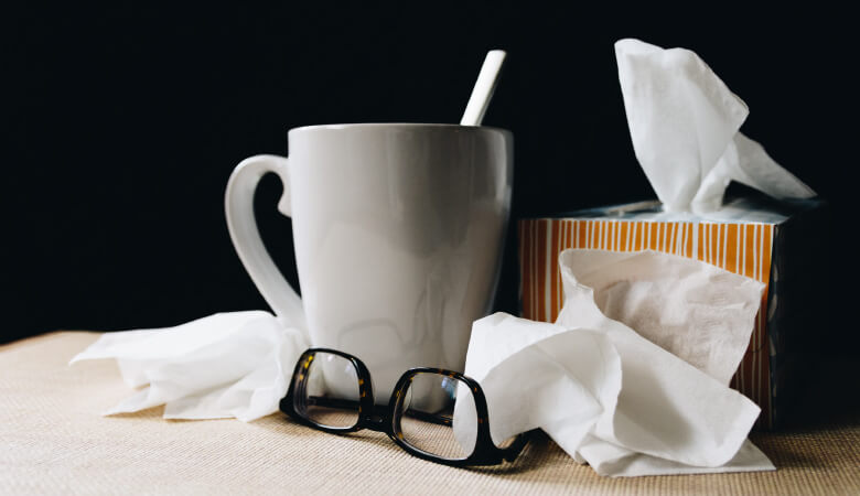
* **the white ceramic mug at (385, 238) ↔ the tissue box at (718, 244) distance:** 13 cm.
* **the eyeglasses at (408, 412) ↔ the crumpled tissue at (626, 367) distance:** 9 cm.
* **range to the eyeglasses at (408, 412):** 40 cm.
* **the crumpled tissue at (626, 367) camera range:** 38 cm.
